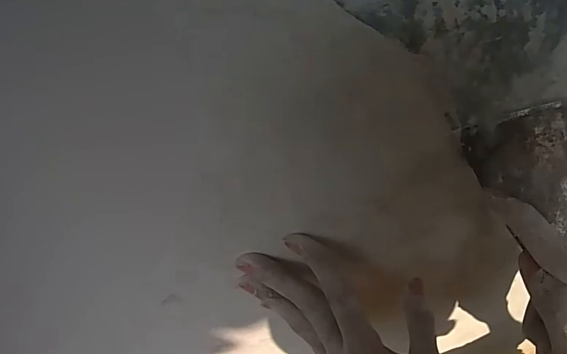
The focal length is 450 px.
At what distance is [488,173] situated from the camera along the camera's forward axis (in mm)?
184

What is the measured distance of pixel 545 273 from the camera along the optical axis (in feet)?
0.562

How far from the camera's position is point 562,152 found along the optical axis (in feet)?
0.563

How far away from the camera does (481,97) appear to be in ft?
0.563
